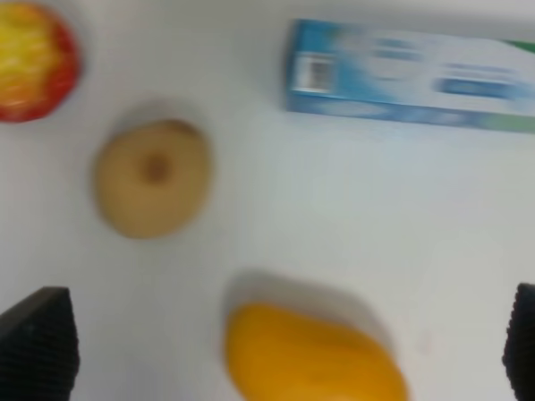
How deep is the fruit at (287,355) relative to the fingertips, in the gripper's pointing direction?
13.2cm
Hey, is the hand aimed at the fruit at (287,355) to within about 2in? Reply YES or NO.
NO
